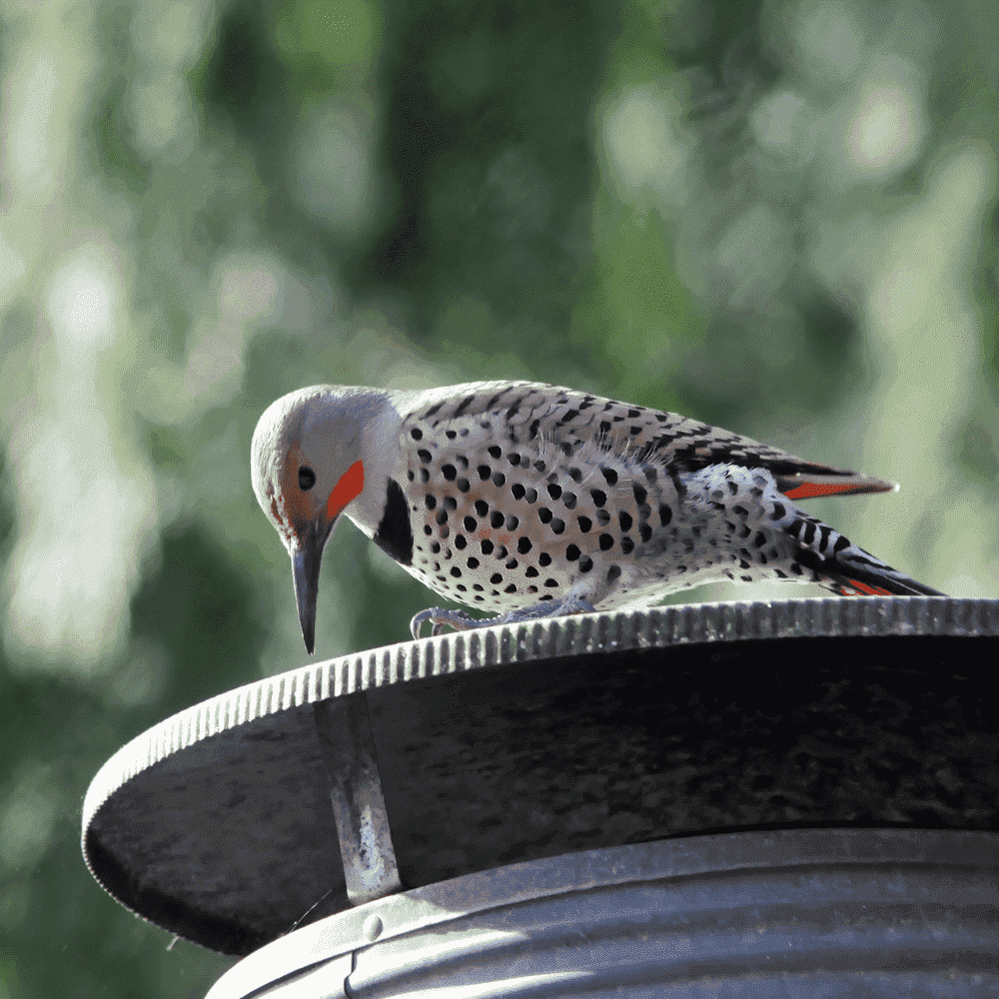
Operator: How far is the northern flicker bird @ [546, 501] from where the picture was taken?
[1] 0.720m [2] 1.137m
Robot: 1
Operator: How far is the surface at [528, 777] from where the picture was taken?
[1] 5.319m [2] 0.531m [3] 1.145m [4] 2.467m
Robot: 2
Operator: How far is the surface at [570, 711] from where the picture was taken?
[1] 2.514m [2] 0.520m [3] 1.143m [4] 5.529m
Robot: 2
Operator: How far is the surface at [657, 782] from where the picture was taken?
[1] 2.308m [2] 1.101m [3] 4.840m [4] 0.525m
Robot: 4
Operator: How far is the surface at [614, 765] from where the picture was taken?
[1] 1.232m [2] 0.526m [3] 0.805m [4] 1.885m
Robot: 2
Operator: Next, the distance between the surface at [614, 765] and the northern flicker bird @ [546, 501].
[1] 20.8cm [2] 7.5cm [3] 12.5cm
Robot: 1
